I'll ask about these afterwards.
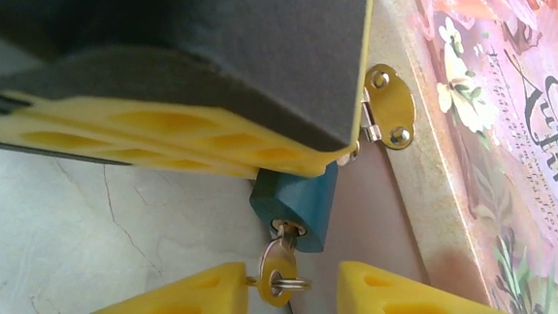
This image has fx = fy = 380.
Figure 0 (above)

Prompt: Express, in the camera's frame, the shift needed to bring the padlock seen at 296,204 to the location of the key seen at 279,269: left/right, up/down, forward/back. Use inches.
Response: 0.1 inches left, 0.6 inches down and 0.3 inches forward

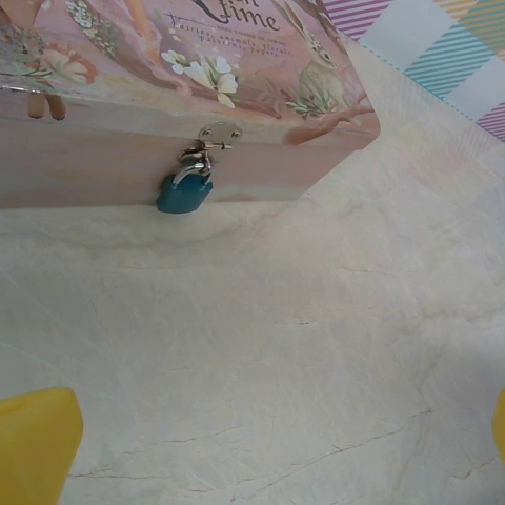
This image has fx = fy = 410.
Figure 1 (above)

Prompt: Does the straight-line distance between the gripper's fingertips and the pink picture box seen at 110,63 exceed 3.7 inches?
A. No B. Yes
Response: B

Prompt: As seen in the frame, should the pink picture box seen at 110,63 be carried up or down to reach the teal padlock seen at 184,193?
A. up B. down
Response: B

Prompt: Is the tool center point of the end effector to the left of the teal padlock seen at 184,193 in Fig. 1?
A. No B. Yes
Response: A

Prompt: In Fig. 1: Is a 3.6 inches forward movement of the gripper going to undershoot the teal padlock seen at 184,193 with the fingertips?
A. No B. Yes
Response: B

